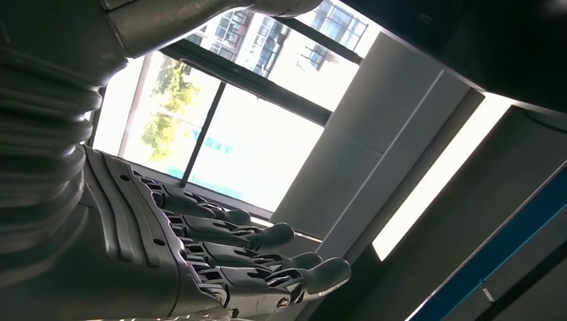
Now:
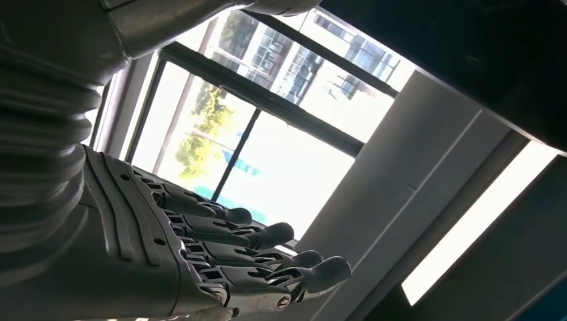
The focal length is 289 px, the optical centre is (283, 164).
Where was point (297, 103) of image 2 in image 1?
[266, 76]
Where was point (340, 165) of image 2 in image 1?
[309, 135]
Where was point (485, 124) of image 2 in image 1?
[446, 83]
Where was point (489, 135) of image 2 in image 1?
[449, 97]
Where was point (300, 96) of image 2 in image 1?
[268, 69]
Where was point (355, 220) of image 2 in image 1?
[328, 188]
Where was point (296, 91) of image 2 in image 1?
[263, 65]
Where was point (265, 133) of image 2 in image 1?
[234, 108]
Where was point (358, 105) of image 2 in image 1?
[326, 75]
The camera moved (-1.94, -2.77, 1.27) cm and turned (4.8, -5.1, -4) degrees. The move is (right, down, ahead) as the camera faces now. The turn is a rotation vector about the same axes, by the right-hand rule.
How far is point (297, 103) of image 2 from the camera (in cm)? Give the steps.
Same point in image 1: (266, 76)
Lens distortion: small
Corrected for the turn = (266, 76) rotated by (-4.8, 5.1, 4) degrees = (297, 102)
Shift in y = 102 − 103 = -1 px, too small to triangulate
Depth by eye ≈ 298.2 cm
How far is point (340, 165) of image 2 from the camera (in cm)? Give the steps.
Same point in image 1: (309, 135)
Lens distortion: small
Corrected for the turn = (309, 135) rotated by (-4.8, 5.1, 4) degrees = (336, 162)
Shift in x = 336 − 340 = -4 px, too small to triangulate
Depth by eye ≈ 310.6 cm
